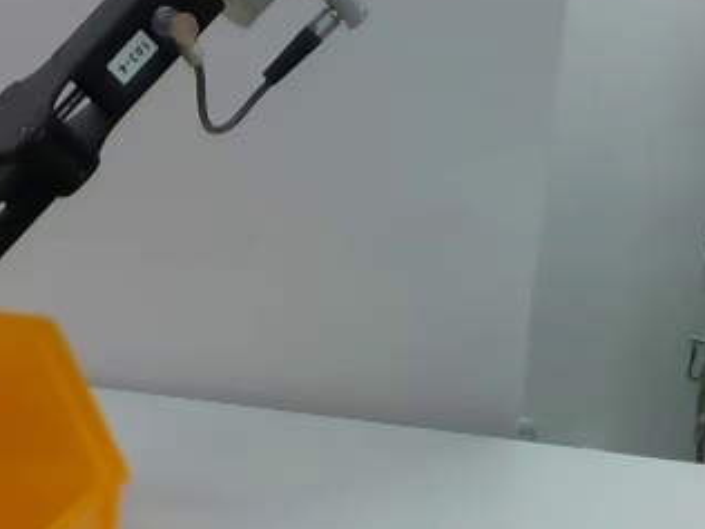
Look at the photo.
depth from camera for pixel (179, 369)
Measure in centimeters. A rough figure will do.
87 cm
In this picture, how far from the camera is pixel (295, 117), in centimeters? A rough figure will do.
83 cm
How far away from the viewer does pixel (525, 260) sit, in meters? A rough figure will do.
0.83 m
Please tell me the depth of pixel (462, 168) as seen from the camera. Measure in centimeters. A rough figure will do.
83 cm
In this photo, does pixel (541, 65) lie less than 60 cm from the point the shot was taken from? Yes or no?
No
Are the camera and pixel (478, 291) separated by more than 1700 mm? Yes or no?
No
